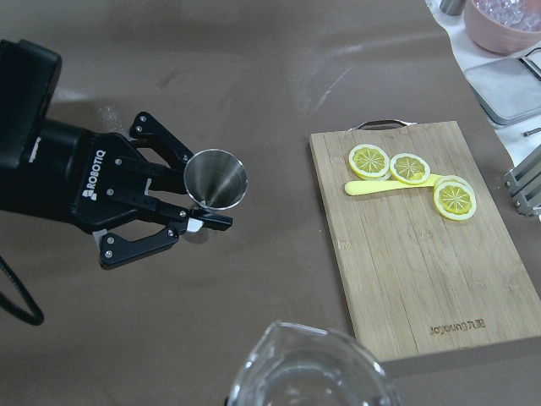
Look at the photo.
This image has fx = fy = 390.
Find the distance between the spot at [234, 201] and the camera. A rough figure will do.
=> 30 cm
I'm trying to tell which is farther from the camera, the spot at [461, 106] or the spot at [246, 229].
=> The spot at [461, 106]
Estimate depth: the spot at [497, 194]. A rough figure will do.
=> 57 cm
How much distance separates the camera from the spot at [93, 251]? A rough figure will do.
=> 50 cm
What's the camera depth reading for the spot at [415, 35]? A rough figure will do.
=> 74 cm
